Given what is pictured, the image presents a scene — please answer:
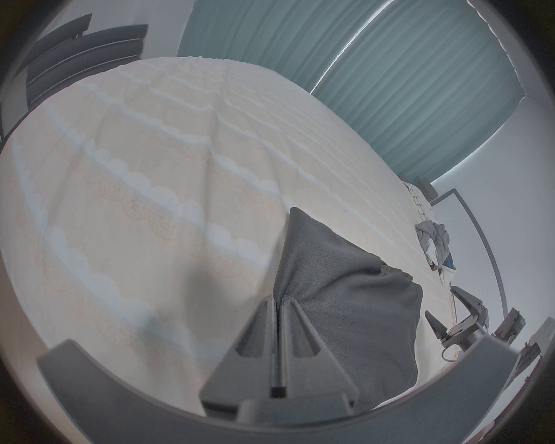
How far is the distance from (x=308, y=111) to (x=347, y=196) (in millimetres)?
412

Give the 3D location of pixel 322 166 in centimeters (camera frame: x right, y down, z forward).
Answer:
(8.7, -10.8, 27.3)

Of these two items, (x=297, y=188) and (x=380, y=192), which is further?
(x=380, y=192)

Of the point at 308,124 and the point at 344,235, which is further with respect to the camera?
the point at 308,124

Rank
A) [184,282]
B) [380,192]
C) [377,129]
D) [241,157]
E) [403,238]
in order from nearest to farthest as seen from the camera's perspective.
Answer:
[184,282]
[241,157]
[403,238]
[380,192]
[377,129]

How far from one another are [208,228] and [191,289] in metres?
0.047

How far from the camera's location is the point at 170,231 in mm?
91

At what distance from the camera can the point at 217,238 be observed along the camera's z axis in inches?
4.39

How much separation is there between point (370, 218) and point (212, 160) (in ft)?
0.990

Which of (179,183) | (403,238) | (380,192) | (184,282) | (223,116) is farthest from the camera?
(380,192)

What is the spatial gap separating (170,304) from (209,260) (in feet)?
0.128

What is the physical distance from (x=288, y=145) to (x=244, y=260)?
20.8 centimetres

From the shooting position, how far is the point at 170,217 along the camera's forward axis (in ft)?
0.314

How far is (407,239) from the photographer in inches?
15.23

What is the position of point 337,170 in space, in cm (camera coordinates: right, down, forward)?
(13.2, -11.1, 30.3)

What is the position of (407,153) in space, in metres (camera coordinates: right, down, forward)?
(1.417, -0.745, 1.207)

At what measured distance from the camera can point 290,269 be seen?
4.65 inches

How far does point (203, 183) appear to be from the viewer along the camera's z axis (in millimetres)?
123

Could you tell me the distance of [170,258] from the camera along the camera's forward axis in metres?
0.084

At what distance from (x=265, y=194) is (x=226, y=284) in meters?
0.100

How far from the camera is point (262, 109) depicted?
0.270 metres

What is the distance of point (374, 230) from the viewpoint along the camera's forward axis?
0.877 feet

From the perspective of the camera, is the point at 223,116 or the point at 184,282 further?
the point at 223,116
